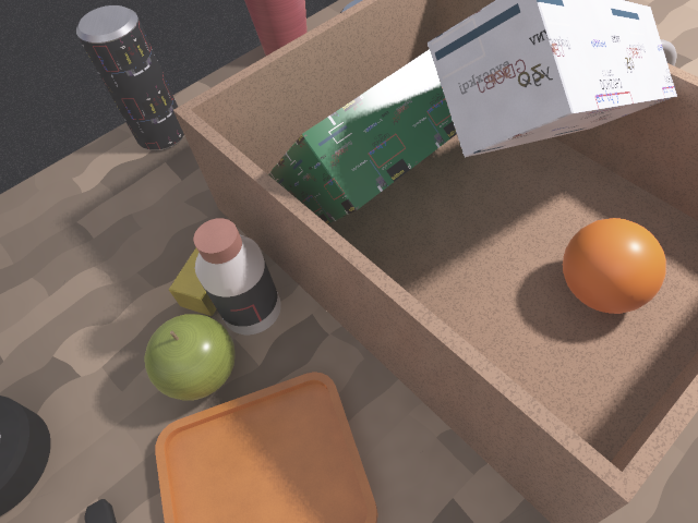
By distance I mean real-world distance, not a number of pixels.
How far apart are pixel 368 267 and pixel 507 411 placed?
0.12 m

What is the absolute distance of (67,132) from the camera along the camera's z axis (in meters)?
2.00

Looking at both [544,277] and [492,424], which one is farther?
[544,277]

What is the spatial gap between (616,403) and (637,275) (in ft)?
0.31

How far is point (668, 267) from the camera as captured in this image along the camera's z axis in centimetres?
44.9

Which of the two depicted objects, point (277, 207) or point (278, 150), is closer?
point (277, 207)

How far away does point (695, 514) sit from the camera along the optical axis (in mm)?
348

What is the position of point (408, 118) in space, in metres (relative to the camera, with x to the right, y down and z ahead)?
(0.041, -0.099, 0.381)

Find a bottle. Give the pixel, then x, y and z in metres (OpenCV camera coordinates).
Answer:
(236,277), at (-0.079, 0.011, 0.397)

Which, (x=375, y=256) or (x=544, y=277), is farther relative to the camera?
(x=375, y=256)

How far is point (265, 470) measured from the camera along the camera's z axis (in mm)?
393

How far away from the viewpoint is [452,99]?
12.69 inches

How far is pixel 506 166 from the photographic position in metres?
0.53

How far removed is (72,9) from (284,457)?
2657 mm

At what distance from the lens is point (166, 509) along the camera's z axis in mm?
378

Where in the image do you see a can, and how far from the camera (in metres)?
[131, 74], 0.514 metres

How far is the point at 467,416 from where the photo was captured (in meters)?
0.35

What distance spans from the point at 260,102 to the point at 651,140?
1.105ft

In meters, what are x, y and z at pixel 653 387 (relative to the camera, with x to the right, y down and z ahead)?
(0.224, 0.093, 0.395)

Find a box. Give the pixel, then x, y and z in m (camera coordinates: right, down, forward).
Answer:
(548,69), at (0.102, -0.099, 0.279)
